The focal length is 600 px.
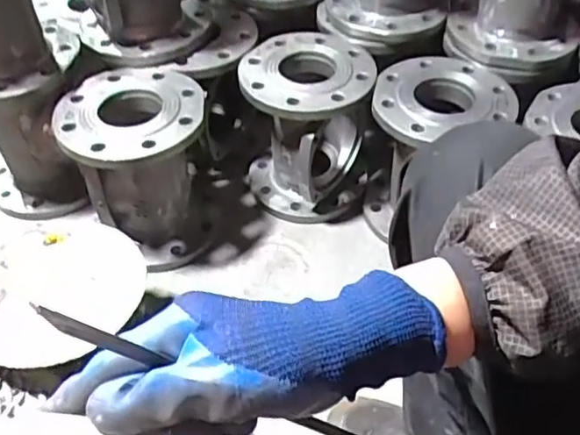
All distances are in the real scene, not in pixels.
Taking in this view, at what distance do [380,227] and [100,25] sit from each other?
1.662 feet

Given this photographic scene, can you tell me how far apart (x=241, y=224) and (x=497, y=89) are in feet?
1.425

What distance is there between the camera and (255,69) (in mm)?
857

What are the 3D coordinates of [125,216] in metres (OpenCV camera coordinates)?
(-0.233, -0.002, 0.870)

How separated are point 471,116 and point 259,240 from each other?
0.375 metres

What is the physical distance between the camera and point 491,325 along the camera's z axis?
29.2 centimetres

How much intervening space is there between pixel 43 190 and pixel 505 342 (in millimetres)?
841

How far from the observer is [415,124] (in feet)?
2.581

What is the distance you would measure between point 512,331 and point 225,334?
138 millimetres

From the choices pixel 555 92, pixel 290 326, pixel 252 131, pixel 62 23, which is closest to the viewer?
pixel 290 326

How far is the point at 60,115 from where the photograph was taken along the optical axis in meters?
0.795

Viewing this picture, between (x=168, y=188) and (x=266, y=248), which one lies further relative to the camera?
(x=266, y=248)

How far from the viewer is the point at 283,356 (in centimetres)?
27.2

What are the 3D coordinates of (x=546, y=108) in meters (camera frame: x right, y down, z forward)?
(0.342, -0.146, 0.789)

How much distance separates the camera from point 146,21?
33.73 inches

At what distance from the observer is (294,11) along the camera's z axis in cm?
84.5

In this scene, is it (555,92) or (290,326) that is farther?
(555,92)

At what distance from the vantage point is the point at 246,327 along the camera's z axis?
27.9cm

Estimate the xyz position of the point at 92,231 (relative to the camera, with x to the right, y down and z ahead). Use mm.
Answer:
(-199, 14, 620)

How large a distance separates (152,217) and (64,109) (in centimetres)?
18.7

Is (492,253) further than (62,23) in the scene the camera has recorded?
No

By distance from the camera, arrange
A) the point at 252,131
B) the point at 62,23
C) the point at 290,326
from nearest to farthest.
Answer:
1. the point at 290,326
2. the point at 62,23
3. the point at 252,131

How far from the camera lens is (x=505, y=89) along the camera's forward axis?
82.6cm
